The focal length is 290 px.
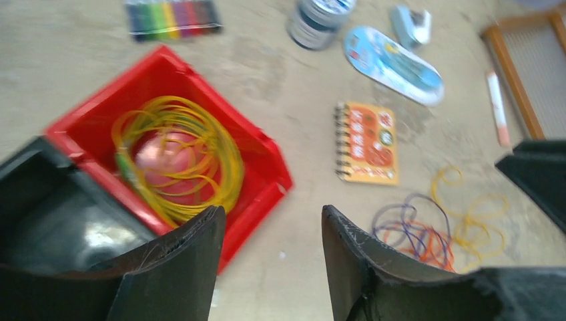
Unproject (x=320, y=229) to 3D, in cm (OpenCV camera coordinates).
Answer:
(3.9, 7.8, 33.9)

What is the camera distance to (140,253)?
0.083 metres

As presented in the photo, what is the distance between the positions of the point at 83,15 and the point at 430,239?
0.495 meters

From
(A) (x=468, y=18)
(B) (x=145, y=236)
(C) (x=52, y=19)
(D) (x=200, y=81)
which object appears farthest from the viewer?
(A) (x=468, y=18)

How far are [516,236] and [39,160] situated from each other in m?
0.574

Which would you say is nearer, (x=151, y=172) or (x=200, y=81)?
(x=200, y=81)

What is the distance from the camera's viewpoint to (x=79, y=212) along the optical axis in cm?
27.3

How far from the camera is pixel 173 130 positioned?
1.017ft

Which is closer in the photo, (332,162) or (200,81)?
(200,81)

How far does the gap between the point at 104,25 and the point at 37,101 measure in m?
0.109

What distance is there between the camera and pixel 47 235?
0.263 m

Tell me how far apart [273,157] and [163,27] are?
0.205 metres

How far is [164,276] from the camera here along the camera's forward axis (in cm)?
7.4

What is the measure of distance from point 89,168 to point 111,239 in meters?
0.095

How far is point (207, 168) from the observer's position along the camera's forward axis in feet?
1.027

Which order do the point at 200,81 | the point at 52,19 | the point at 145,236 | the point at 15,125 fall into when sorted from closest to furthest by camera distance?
the point at 145,236, the point at 200,81, the point at 15,125, the point at 52,19

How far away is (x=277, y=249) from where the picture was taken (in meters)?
0.321

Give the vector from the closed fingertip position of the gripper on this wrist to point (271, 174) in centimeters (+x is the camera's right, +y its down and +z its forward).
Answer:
(-0.9, -1.3, 15.3)

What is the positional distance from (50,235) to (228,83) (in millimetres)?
236

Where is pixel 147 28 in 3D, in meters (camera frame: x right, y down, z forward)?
(-0.156, -0.151, 0.319)

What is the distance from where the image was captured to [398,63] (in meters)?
0.406

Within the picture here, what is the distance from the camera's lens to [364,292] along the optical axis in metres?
0.071

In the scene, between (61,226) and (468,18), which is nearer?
(61,226)

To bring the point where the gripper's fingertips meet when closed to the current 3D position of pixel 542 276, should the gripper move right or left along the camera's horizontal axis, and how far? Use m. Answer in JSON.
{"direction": "right", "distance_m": 0.037}

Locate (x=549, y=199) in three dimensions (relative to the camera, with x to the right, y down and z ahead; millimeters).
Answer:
(164, 23, 178)

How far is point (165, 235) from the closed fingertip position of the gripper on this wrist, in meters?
0.060

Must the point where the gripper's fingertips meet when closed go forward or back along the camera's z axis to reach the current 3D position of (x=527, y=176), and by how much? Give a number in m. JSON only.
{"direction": "forward", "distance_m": 0.036}
